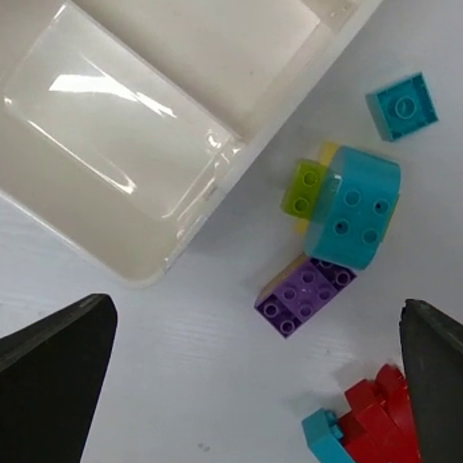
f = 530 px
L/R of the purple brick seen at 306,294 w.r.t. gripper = right
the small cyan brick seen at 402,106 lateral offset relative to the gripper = right 3 in
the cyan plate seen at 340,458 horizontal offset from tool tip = right 2 in
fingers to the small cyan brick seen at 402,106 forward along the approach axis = 8 in
